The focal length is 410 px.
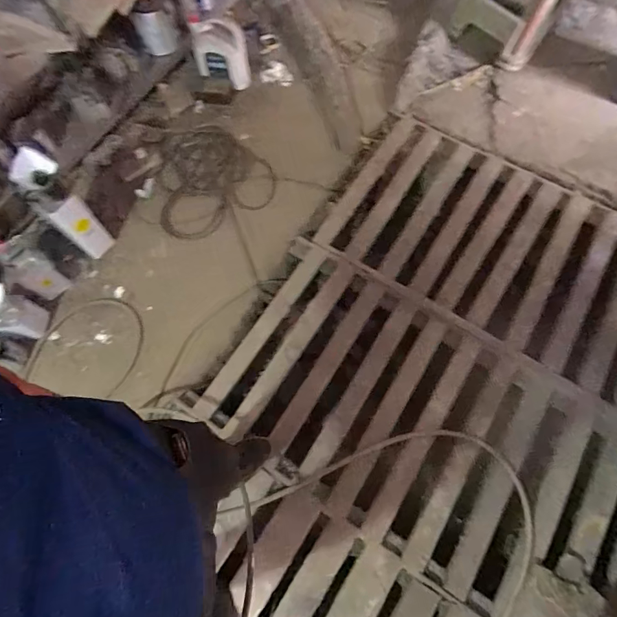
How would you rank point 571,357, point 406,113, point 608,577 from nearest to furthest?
point 608,577, point 571,357, point 406,113

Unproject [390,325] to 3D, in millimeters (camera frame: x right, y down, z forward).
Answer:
(291, 63, 1456)

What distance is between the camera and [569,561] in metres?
1.18

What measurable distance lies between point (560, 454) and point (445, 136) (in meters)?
1.31

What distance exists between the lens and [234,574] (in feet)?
3.70

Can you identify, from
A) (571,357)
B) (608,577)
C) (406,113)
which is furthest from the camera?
(406,113)

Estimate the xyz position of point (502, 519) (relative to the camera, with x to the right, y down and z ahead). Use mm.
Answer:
(606, 660, 1271)

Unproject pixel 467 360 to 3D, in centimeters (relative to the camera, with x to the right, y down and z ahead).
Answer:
(55.2, 18.0, 141.5)

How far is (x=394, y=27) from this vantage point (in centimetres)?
193.4

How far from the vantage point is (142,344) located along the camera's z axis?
1.47 m

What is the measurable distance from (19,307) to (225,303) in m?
0.69

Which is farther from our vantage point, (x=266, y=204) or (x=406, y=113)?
(x=406, y=113)

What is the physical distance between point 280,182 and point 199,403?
36.31 inches

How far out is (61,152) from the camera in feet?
5.09

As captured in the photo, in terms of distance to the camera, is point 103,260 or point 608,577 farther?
point 103,260

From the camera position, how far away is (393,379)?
1393 mm

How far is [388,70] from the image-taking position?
1.96 metres

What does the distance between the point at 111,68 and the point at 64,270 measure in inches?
32.77

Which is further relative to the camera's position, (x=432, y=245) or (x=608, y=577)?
(x=432, y=245)

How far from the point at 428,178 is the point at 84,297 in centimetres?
143.4

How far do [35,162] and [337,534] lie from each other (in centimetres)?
139.1

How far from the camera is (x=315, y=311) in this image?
1505 millimetres

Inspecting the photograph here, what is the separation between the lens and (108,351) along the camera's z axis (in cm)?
144.6
